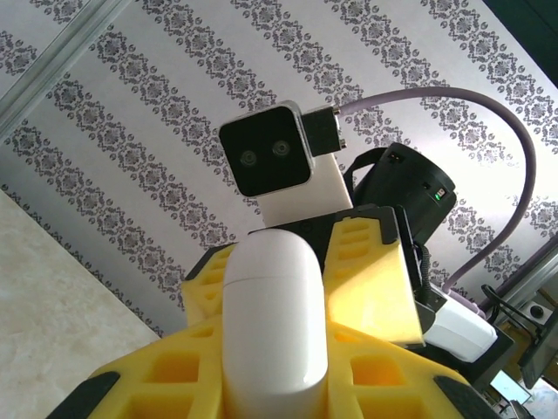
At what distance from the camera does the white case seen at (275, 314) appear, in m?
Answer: Looks like 0.063 metres.
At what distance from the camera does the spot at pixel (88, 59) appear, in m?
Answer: Looks like 0.697 metres.
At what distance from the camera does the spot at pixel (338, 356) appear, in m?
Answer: Looks like 0.068 metres.
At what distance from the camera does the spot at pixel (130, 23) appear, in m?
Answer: Looks like 0.689 metres.
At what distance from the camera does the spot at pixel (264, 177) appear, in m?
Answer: Looks like 0.184 metres.
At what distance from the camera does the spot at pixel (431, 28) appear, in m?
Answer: Looks like 0.686 metres.
